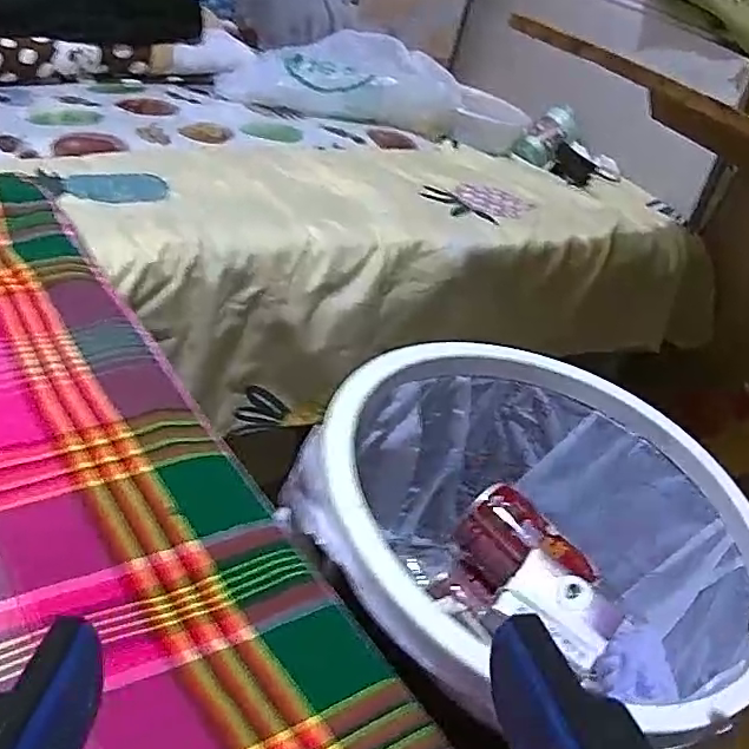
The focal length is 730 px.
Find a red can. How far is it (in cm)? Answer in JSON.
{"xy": [504, 527], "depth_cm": 39.7}
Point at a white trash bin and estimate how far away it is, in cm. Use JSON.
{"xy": [425, 426], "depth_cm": 39.7}
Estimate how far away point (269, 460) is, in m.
0.78
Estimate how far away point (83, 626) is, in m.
0.11
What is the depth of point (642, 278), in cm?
93.4
